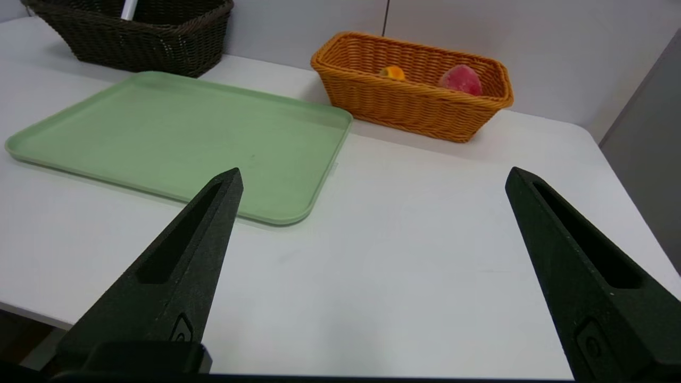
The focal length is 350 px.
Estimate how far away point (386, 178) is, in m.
0.447
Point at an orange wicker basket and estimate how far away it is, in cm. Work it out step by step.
Position in the image: (431, 110)
Endpoints: (313, 67), (507, 106)
Span in the image = sqrt((507 - 313)^2 + (106 - 67)^2) = 198 px
Real span: about 26.9 cm
Distance from the camera = focal length * real span / span in the image = 350 * 26.9 / 198 = 47.6 cm
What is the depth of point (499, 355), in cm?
28.0
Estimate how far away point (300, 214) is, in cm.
36.9
